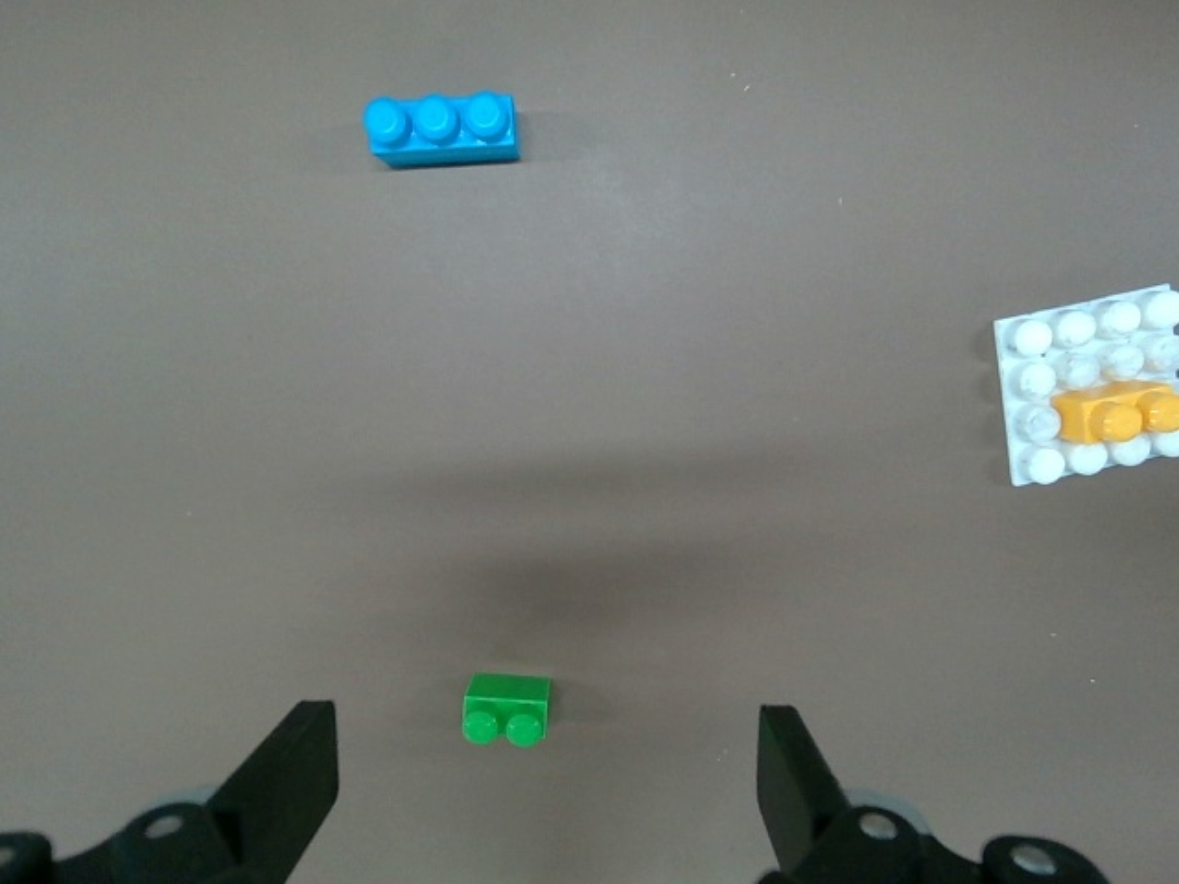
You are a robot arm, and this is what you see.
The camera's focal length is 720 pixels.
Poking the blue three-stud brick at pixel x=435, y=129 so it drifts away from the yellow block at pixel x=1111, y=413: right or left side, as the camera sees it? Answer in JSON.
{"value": "right"}
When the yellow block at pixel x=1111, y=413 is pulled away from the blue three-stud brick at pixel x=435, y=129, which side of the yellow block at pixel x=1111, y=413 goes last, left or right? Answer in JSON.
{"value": "left"}
